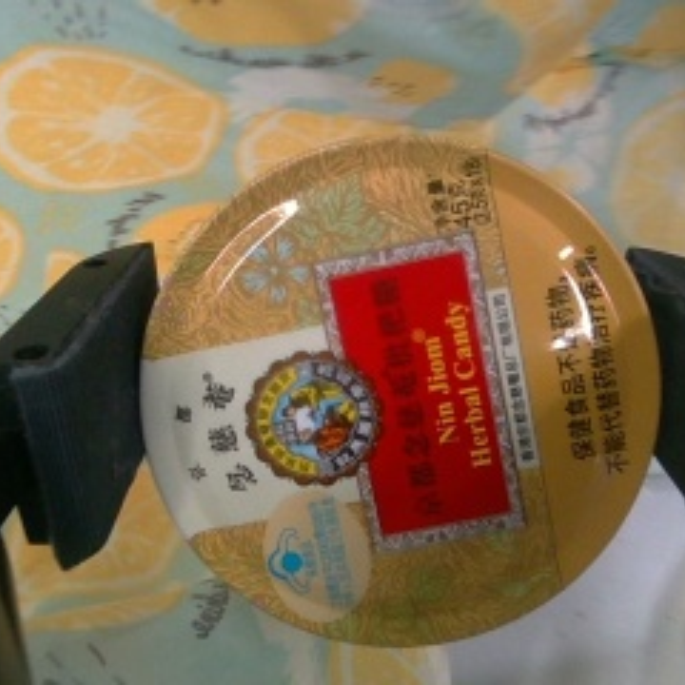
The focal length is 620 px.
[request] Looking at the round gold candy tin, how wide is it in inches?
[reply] It measures about 3.0 inches.
